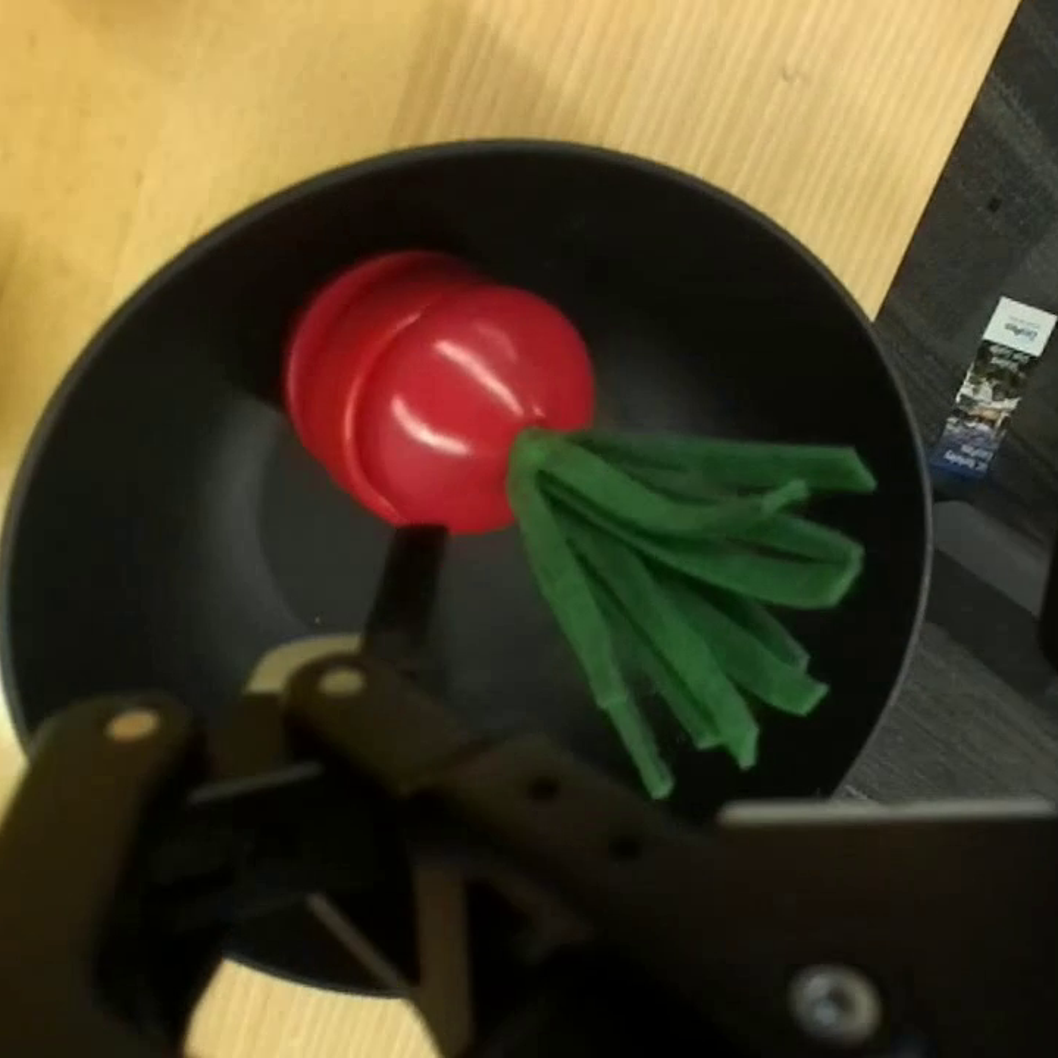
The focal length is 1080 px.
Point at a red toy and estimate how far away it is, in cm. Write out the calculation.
Position in the image: (476, 397)
Endpoints: (347, 491), (510, 286)
Size in the image = √((510 − 347)² + (491 − 286)²) = 262 px
Real size ≈ 4.7 cm
Depth = focal length × real size ÷ size in the image = 1080 × 4.7 ÷ 262 = 19.4 cm
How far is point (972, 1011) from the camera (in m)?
0.07
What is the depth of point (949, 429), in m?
1.34
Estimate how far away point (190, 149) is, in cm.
21.2
